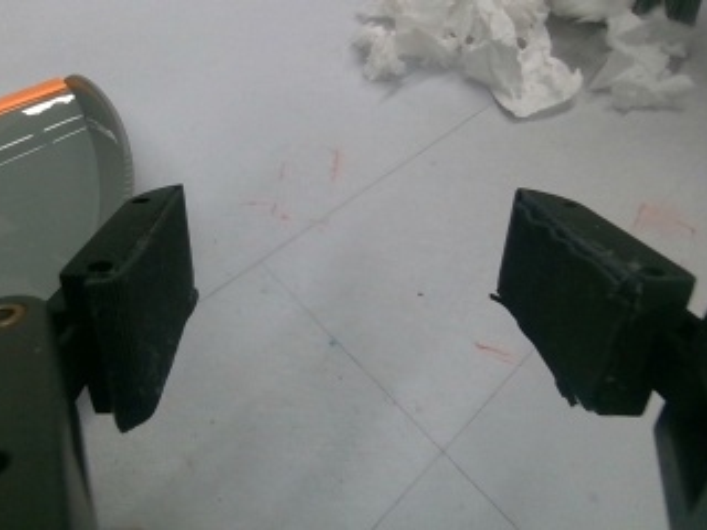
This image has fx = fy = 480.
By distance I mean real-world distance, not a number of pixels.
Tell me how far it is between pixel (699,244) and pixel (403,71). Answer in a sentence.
Pixel (403,71) lies at a distance from pixel (699,244) of about 15.9 centimeters.
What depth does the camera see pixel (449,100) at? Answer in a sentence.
Pixel (449,100) appears at a camera distance of 24.8 centimeters.
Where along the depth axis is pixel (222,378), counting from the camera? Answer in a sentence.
Looking through the camera, pixel (222,378) is about 15.6 centimeters away.
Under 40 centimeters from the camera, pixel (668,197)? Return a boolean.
true
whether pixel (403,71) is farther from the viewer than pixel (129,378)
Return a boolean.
true
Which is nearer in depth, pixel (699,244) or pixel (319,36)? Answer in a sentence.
The nearer to the camera, of pixel (699,244) and pixel (319,36), is pixel (699,244).
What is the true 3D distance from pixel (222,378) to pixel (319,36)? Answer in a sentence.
Measured in 3D, the distance from pixel (222,378) to pixel (319,36) is 19.8 centimeters.
